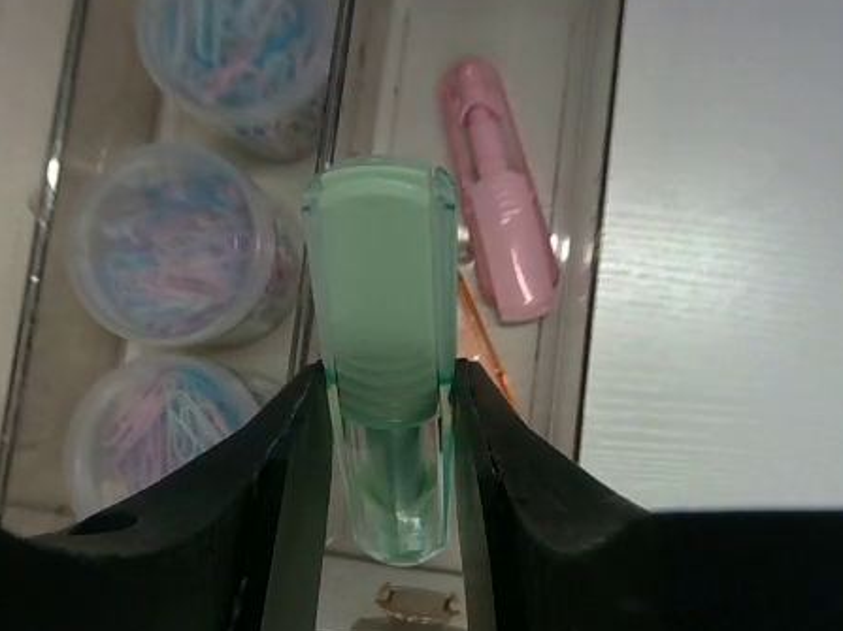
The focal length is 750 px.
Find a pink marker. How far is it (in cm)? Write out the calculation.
Location: (506, 223)
Edge pixels: (470, 58), (529, 321)
Size in pixels = √((529 - 470)² + (321 - 58)²) = 270 px
True size ≈ 9.3 cm
Depth = focal length · true size / size in pixels = 750 · 9.3 / 270 = 25.8 cm
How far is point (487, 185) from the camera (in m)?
0.254
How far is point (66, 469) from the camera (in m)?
0.221
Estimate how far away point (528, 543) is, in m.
0.063
